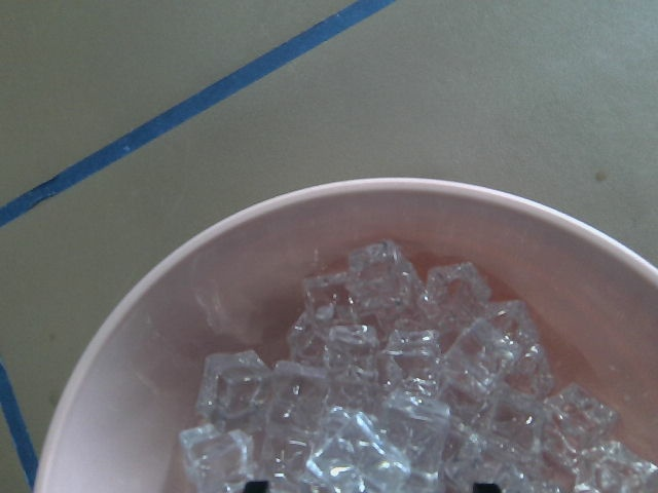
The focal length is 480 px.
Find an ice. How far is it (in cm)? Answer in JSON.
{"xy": [218, 457], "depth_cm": 18.3}
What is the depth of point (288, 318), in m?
0.195
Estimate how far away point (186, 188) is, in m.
0.243
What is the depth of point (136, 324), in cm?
14.1
